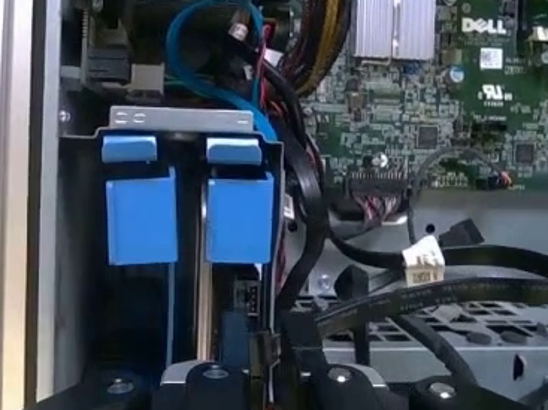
further back: the spot at column 241, row 115 or the spot at column 375, row 218 ... spot at column 375, row 218
nearer to lens (the spot at column 42, row 170 / the spot at column 344, row 261) ... spot at column 42, row 170
camera proximity the spot at column 217, row 100 vs the spot at column 111, row 363 ... spot at column 217, row 100
point-to-point distance the spot at column 42, row 170–the spot at column 544, row 333 (centimetres) ... 23.6
